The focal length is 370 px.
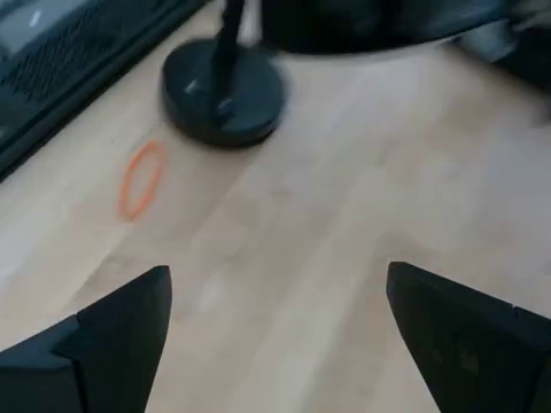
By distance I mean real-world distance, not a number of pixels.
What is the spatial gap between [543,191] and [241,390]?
14.74 inches

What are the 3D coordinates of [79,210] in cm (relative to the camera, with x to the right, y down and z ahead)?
(-16.4, 0.3, 29.7)

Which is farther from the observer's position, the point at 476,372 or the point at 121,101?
the point at 121,101

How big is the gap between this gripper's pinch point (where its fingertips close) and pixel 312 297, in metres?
0.212

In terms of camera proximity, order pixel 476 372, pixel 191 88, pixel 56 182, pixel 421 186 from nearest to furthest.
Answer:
pixel 476 372, pixel 56 182, pixel 191 88, pixel 421 186

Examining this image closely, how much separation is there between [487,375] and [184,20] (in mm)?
432

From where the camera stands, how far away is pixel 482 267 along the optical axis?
0.361 meters

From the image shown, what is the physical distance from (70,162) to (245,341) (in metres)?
0.214

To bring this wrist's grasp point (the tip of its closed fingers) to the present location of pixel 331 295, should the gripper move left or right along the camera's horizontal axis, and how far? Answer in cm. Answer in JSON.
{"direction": "right", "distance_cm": 4.6}

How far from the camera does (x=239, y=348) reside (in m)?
0.283

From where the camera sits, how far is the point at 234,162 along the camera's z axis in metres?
0.349

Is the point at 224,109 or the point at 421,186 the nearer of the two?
the point at 224,109

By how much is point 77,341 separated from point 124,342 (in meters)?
0.012

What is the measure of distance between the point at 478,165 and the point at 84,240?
396mm

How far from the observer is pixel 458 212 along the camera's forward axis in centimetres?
38.2

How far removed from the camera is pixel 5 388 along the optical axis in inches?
1.59

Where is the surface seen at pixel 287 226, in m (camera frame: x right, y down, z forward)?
(0.010, 0.018, 0.334)

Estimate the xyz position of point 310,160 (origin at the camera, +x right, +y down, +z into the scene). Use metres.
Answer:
(0.033, -0.045, 0.369)

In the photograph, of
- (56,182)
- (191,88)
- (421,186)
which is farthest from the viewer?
(421,186)

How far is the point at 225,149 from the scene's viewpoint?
353mm

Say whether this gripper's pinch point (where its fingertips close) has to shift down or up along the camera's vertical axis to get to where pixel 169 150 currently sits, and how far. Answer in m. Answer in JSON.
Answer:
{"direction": "up", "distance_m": 0.072}

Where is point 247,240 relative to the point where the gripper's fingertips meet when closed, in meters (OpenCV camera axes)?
(-0.025, 0.009, 0.210)

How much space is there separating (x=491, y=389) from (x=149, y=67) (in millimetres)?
388

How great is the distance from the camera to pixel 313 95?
1.326 ft

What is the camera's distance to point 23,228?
0.280 meters

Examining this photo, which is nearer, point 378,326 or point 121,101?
point 378,326

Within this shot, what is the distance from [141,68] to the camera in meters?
0.370
